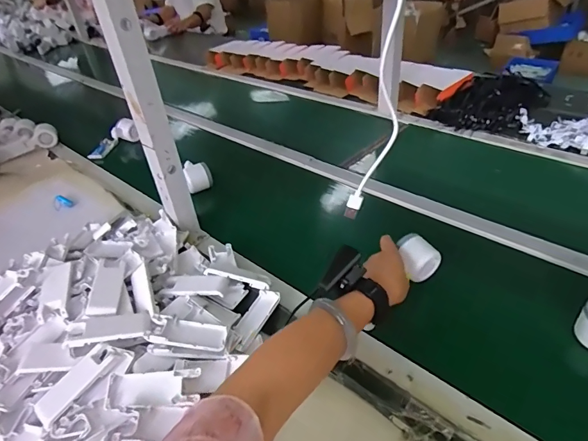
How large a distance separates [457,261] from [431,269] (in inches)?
8.75

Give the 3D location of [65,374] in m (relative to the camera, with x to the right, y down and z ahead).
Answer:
(-0.279, 0.188, 0.482)

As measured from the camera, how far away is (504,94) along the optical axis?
115.0cm

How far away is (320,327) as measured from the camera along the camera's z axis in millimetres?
403

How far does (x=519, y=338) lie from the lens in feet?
2.399

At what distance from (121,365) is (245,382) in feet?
0.733

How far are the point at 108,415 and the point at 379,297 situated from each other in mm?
339

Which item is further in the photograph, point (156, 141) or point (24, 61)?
point (24, 61)

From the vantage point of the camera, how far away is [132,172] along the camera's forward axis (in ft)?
3.836

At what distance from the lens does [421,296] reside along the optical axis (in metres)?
0.796

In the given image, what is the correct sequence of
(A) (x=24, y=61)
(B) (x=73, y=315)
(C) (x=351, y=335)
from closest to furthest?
1. (C) (x=351, y=335)
2. (B) (x=73, y=315)
3. (A) (x=24, y=61)

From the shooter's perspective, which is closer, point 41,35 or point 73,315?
point 73,315

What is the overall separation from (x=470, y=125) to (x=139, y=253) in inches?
33.52

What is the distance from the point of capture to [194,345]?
50.8 centimetres

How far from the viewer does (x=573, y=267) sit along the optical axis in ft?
2.166

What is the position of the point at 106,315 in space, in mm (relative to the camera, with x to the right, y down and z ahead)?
(-255, 128, 537)

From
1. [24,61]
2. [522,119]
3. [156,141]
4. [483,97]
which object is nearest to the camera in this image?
[156,141]

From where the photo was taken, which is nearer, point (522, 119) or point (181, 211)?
point (181, 211)

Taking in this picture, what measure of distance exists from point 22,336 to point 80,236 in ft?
0.804

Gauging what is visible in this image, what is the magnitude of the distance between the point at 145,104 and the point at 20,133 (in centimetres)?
76.1

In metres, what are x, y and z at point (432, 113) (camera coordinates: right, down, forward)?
(0.376, -0.290, 1.078)

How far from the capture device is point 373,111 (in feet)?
3.801

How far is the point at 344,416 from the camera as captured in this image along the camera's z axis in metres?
0.441
